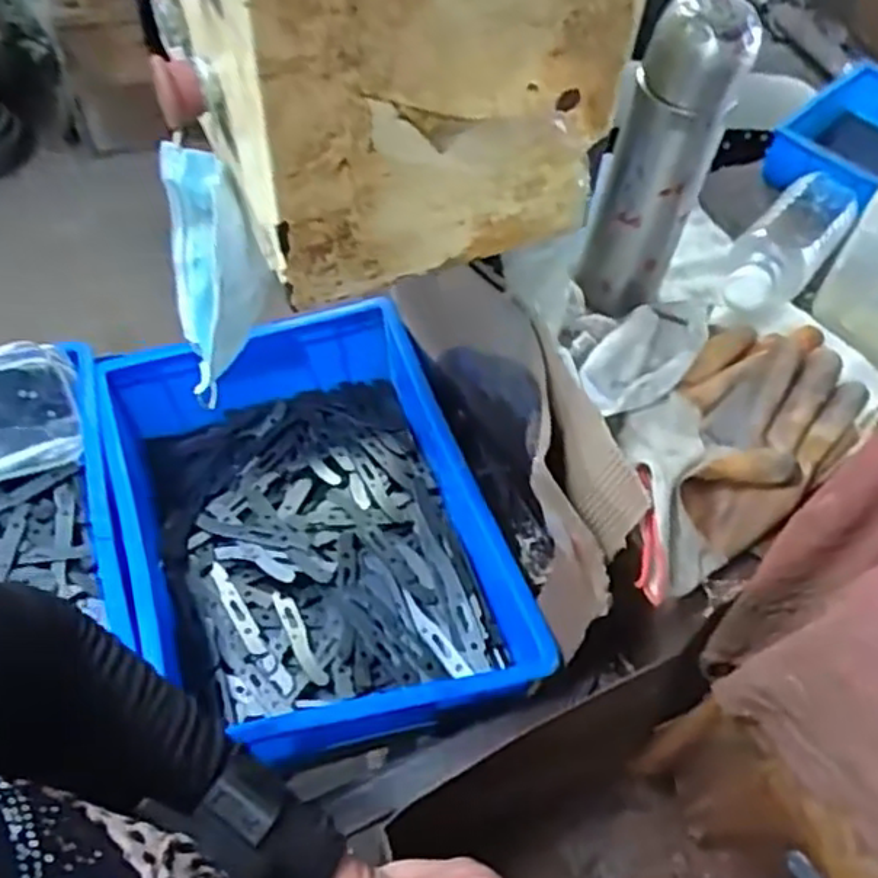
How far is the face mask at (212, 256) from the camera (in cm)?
57.3
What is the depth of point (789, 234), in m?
0.69
